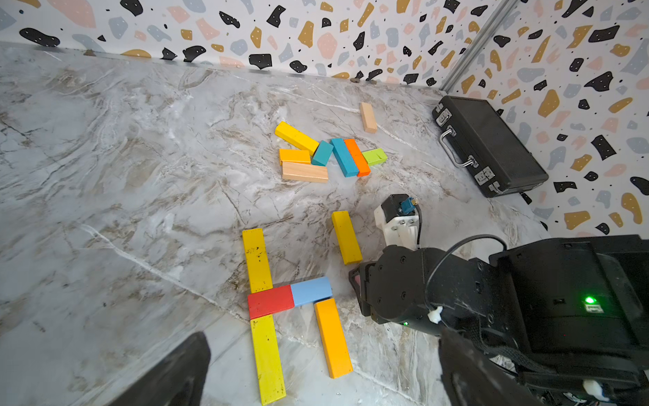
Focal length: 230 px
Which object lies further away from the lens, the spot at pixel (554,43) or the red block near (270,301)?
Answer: The spot at pixel (554,43).
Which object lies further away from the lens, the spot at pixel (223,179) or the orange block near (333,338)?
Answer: The spot at pixel (223,179).
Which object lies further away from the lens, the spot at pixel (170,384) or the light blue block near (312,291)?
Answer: The light blue block near (312,291).
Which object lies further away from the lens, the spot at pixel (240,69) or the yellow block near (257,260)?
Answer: The spot at pixel (240,69).
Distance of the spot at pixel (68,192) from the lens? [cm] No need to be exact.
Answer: 32 cm.
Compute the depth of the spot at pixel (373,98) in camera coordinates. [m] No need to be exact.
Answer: 0.67 m.
